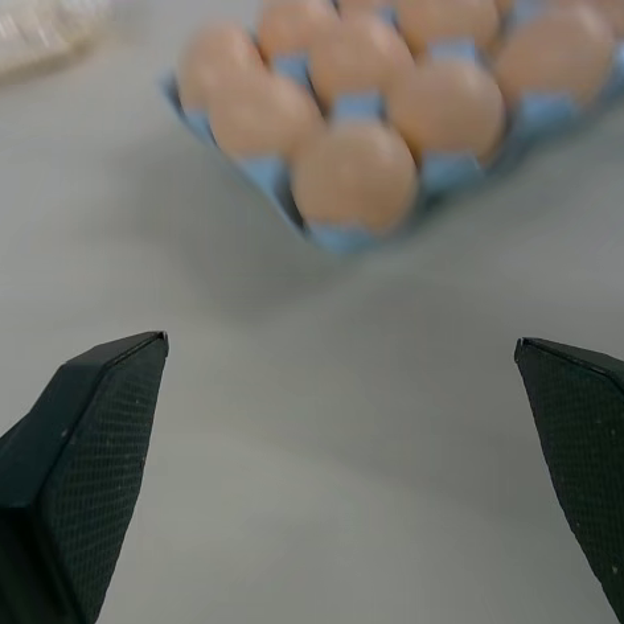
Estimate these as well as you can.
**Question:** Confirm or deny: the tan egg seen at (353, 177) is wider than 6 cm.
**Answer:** No

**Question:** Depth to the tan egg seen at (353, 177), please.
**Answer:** 19.1 cm

